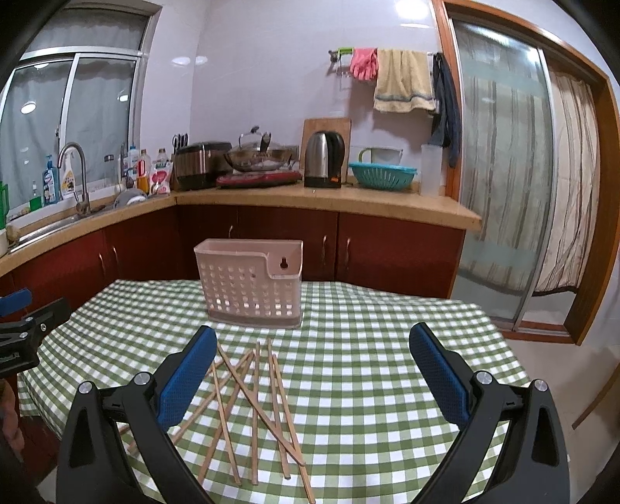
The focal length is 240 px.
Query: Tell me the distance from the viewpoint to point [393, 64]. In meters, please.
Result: Approx. 0.78 m.
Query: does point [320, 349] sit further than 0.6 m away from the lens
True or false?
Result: False.
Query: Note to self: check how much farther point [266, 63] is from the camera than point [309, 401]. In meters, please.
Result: Approx. 0.79 m.
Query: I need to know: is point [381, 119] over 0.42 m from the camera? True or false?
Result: True.
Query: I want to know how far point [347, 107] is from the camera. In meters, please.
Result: Approx. 1.03 m.
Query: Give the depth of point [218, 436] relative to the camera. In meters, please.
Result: Approx. 0.21 m.
